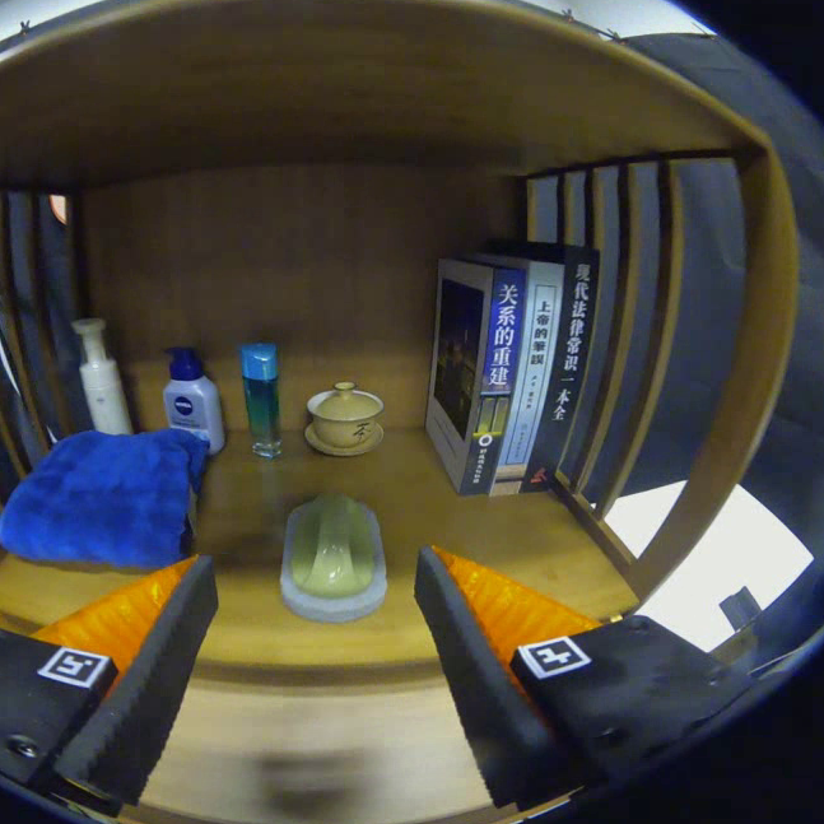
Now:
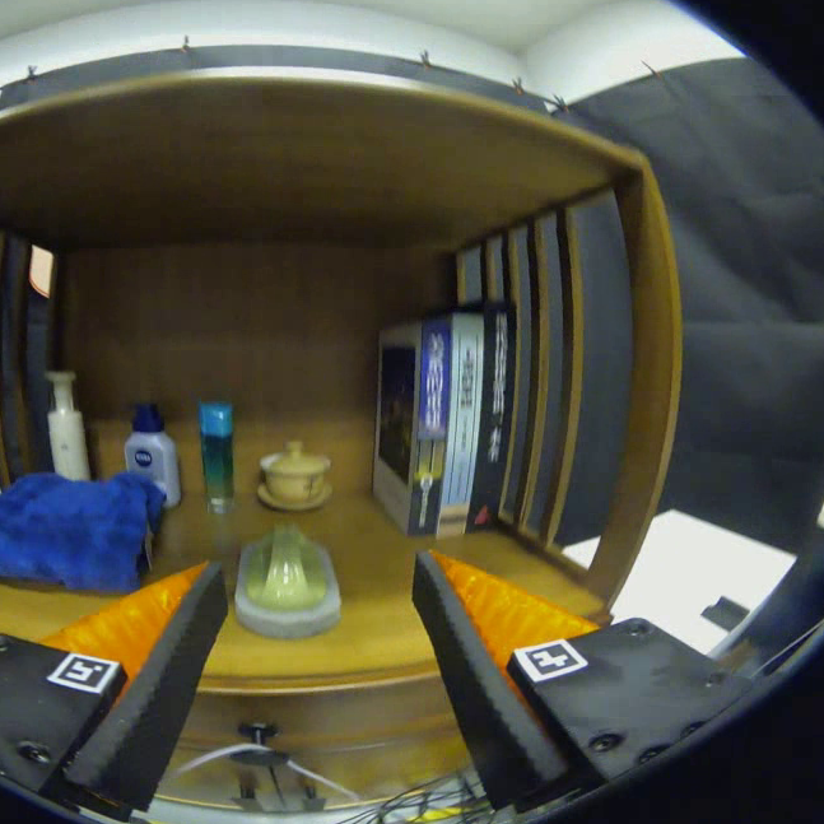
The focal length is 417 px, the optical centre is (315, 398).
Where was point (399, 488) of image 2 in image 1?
[455, 439]
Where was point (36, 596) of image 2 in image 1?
[84, 578]
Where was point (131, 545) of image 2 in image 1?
[174, 523]
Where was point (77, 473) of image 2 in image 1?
[116, 426]
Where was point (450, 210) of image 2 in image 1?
[522, 140]
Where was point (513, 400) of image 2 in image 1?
[588, 355]
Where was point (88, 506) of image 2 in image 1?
[128, 477]
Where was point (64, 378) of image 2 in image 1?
[93, 329]
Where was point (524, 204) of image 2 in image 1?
[616, 147]
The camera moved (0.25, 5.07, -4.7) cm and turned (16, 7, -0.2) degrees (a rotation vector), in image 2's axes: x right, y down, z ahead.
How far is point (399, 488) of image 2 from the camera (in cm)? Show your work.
In image 1: (455, 439)
Lens distortion: too large to triangulate
Depth by eye ≈ 44.5 cm
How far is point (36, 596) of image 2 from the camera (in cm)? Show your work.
In image 1: (84, 578)
Lens distortion: too large to triangulate
Depth by eye ≈ 24.9 cm
